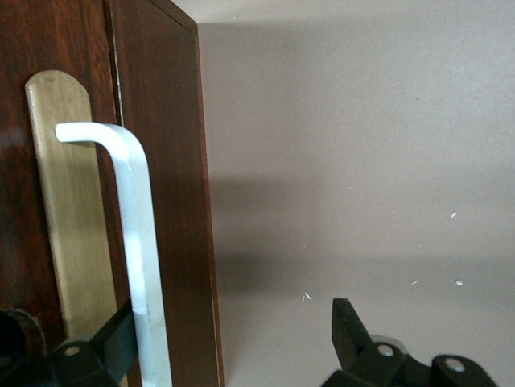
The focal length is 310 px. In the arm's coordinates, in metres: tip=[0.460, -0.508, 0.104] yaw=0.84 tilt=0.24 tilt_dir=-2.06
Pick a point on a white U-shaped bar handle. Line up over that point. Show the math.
White U-shaped bar handle: pixel (124, 148)
Going straight down, the gripper lands at: (278, 249)
Error right in the picture ≈ -0.031 m
Error up in the picture ≈ 0.087 m
Picture right, in the arm's axes = (cos(yaw), sin(yaw)) = (cos(0.84), sin(0.84)) = (0.667, 0.745)
Picture up, in the arm's axes = (-sin(yaw), cos(yaw)) = (-0.745, 0.667)
Move = error right · picture right + error up · picture up = -0.031 · (0.667, 0.745) + 0.087 · (-0.745, 0.667) = (-0.085, 0.035) m
New position = tip + move = (0.460, -0.508) + (-0.085, 0.035) = (0.375, -0.473) m
Distance to move = √((-0.085)² + 0.035²) = 0.092 m
Lined up already (within 0.02 m)? 0.092 ≥ 0.02, so no
